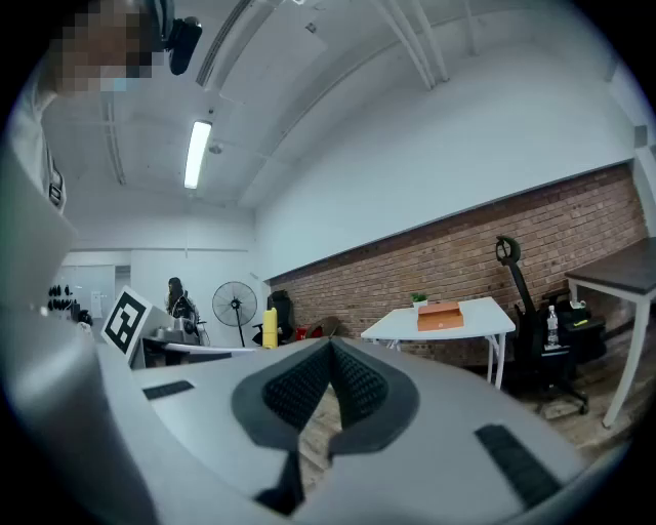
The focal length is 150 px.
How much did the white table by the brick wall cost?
I can't tell what the table cost from a photo.
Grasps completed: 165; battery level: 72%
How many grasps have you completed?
I have completed 165 grasps.
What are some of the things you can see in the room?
Tables, an office chair, a fan, a potted plant, a brick wall, a ceiling light
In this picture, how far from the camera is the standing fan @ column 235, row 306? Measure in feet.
8.0 feet
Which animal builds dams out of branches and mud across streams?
The beaver
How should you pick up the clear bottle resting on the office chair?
Grip it gently around the middle and keep it upright so it doesn't get crushed or spill.
